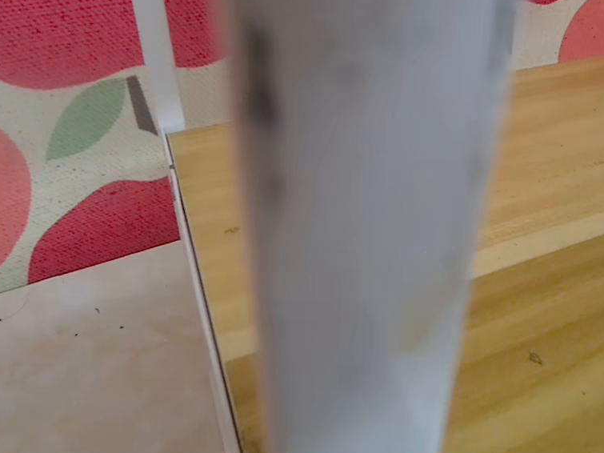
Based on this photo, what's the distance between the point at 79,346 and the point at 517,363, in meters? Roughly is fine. roughly 0.29 m
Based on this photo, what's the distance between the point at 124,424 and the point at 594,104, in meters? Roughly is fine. roughly 0.30 m
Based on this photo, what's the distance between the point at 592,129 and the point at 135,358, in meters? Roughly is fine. roughly 0.29 m
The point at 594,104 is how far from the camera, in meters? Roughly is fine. roughly 0.26 m
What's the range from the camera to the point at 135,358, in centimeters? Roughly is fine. roughly 36 cm
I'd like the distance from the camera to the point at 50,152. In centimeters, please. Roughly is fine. roughly 37 cm
